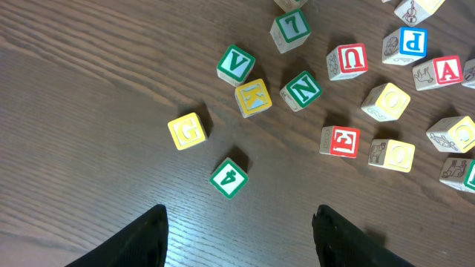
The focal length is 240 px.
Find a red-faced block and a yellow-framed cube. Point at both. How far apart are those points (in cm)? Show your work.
Red-faced block: pixel (340, 137), depth: about 24.7 cm
Yellow-framed cube: pixel (188, 133), depth: about 24.0 cm
Offset across the image: about 15.4 cm
Depth offset = 24.7 - 24.0 = 0.7 cm
Total distance = sqrt(offset across the image^2 + depth offset^2) = sqrt(15.4^2 + 0.7^2) = 15.4 cm
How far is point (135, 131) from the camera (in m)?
0.268
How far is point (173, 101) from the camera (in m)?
0.271
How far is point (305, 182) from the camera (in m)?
0.274
